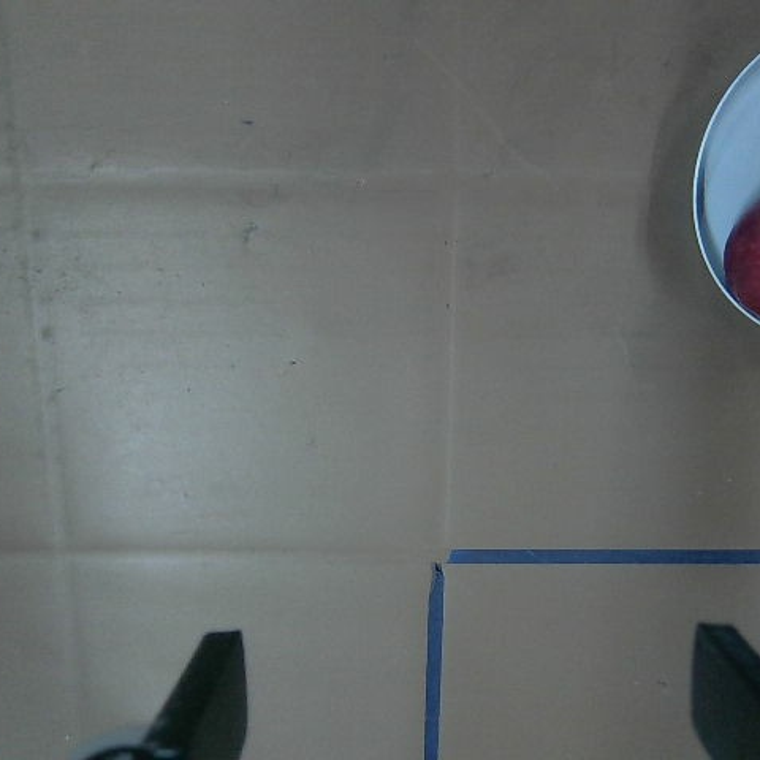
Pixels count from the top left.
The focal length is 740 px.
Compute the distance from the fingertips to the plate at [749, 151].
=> About 37.2 centimeters
